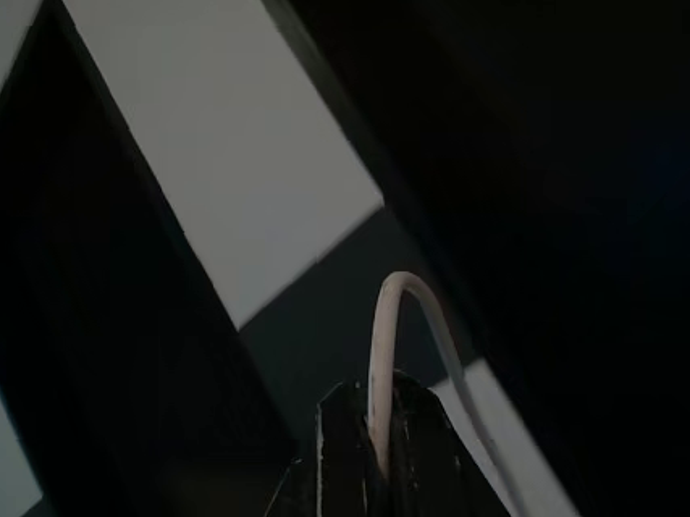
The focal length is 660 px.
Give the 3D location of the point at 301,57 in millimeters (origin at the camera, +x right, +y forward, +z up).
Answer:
(-56, 848, 255)

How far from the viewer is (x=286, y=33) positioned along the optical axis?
0.86 meters

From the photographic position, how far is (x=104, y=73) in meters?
1.02

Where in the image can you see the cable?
(383,357)

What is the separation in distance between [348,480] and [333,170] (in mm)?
758

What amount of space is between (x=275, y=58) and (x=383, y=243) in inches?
11.17

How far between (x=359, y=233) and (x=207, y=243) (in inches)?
9.87

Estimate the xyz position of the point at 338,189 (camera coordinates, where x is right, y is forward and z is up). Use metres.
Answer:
(-0.009, 0.819, 0.084)

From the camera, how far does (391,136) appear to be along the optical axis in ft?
2.61

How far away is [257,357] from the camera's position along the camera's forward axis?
90.7 centimetres

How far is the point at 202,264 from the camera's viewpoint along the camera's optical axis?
3.211ft

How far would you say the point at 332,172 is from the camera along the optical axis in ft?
2.70

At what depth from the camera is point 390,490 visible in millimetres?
77

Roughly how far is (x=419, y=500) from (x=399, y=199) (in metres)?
0.72

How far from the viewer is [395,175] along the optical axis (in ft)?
2.60
